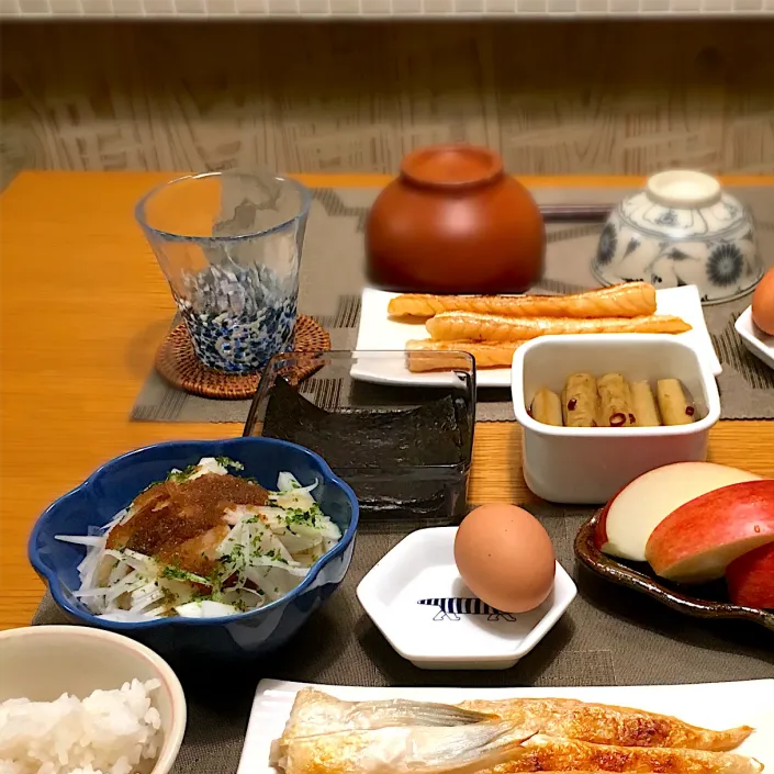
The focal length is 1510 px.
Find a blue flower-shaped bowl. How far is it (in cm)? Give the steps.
Position in the image: (194, 631)
Endpoints: (30, 542), (352, 546)
Size in pixels = √((352 − 30)² + (546 − 542)²) = 322 px
Actual size ≈ 12.7 cm
Distance = focal length × actual size / size in pixels = 1510 × 12.7 / 322 = 59.6 cm
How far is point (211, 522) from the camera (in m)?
0.589
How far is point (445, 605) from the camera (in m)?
0.618
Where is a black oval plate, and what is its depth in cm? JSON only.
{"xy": [709, 605], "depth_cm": 60.1}
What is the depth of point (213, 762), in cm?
55.3
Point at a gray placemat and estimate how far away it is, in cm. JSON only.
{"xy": [565, 275], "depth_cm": 88.2}
